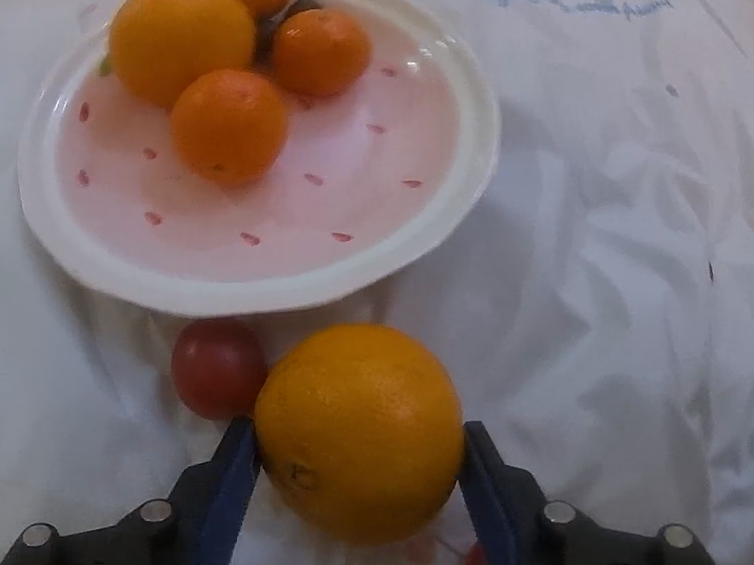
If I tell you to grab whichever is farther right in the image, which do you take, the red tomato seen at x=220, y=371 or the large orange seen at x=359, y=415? The large orange.
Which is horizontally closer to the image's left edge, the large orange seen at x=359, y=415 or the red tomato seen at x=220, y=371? The red tomato.
